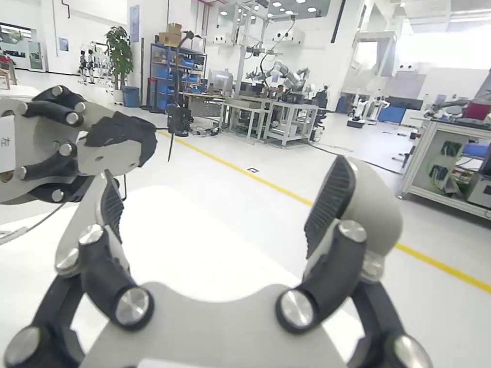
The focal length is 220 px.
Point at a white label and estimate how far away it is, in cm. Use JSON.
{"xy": [0, 142], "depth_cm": 14.3}
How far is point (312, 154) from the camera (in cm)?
385.5
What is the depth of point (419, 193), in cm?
241.4
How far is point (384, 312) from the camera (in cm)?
6.3
